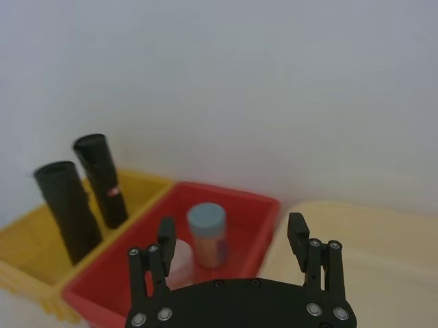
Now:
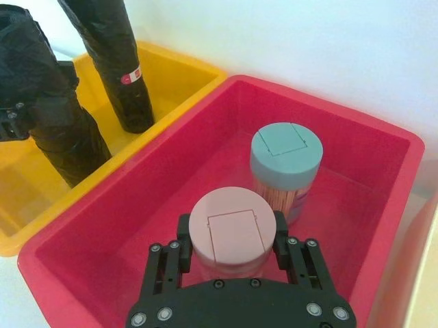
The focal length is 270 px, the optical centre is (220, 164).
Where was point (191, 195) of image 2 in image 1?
hidden
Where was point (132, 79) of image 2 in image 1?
[114, 193]
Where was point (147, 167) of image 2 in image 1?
[129, 240]
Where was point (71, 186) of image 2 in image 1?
[75, 267]
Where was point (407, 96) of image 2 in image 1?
[266, 180]
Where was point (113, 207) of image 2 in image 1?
[110, 266]
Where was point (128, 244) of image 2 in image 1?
[118, 296]
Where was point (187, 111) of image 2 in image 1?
[151, 206]
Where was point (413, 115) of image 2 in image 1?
[272, 189]
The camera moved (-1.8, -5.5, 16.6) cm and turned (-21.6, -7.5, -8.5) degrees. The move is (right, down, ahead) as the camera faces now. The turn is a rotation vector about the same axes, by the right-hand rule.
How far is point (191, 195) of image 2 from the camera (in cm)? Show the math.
Same point in image 1: hidden, so can't triangulate
Depth by eye ≈ 25.8 cm
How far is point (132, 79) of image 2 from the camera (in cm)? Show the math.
Same point in image 1: (114, 193)
Lens distortion: small
Corrected for the turn = (114, 193) rotated by (21.6, 7.5, 8.5) degrees = (154, 77)
Disparity in x = 154 − 132 = 22 px
Pixels from centre = 154 − 220 = -66 px
Depth = (focal length × move right − pixels from centre × move ahead) ÷ disparity = (270 × (-1.8) − (-66) × 16.6) ÷ 22 = (-486 − (-1095.6)) ÷ 22 = 609.6 ÷ 22 = 27.7 cm
